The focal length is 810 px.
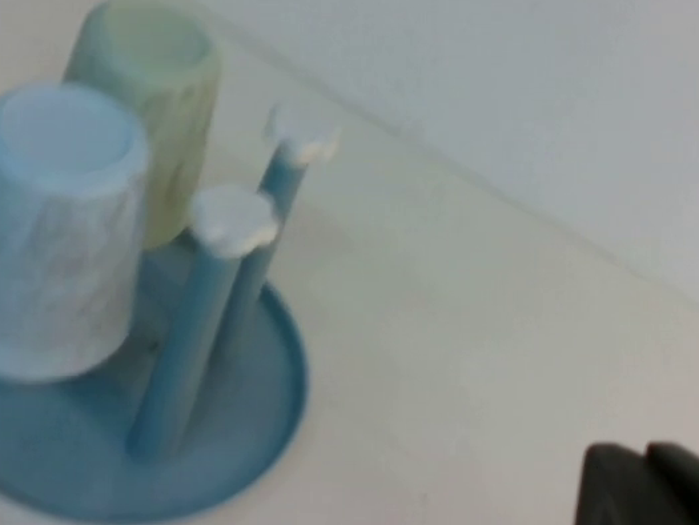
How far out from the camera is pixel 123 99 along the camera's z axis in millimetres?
317

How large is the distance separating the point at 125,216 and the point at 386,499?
0.202 meters

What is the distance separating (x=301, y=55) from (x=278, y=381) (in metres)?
0.330

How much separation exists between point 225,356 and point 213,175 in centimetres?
15.5

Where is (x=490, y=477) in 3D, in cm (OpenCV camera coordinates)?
(7.6, 11.6, 43.5)

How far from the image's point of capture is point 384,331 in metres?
0.487

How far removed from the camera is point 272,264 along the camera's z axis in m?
0.493

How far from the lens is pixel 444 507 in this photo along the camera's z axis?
40.9 cm

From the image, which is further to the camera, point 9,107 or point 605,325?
point 605,325

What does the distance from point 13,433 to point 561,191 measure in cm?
44.4

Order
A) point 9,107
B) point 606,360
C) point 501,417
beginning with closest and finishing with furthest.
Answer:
point 9,107
point 501,417
point 606,360

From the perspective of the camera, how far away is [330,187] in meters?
0.572

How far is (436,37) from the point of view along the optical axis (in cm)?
61.1

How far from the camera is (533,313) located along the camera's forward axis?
555 mm

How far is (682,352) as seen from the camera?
58.5 centimetres

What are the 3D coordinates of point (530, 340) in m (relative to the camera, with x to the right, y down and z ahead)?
(0.118, 0.051, 0.532)

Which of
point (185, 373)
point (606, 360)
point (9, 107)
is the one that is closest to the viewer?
point (9, 107)

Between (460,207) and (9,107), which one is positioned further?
(460,207)

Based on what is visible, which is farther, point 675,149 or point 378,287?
point 675,149

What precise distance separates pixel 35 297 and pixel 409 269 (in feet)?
0.974

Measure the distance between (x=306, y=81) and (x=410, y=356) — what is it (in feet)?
0.929

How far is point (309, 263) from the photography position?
19.93 inches

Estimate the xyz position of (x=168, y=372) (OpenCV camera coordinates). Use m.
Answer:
(-0.074, 0.045, 0.326)
